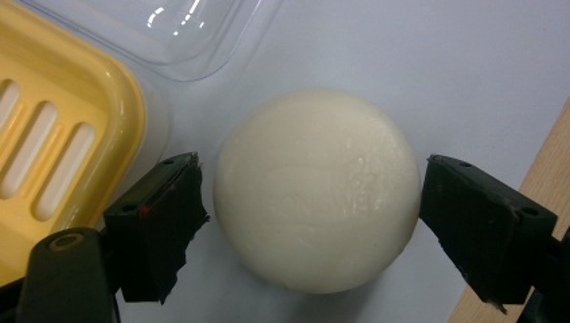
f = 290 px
Q1. Give me the range from the camera to the round white soap at (316,191).
1. 5.2 centimetres 2. 8.5 centimetres
A1. 2

Q2. Pixel (547,30) and pixel (481,230): which of them is farther from the lens?
1. pixel (481,230) 2. pixel (547,30)
A2. 2

Q3. closer one? pixel (477,259) / pixel (133,96)
1. pixel (477,259) 2. pixel (133,96)
A3. 1

Q4. Say how much deeper pixel (463,28) sits than pixel (268,186).
1. 3.3 centimetres 2. 2.1 centimetres
A4. 1

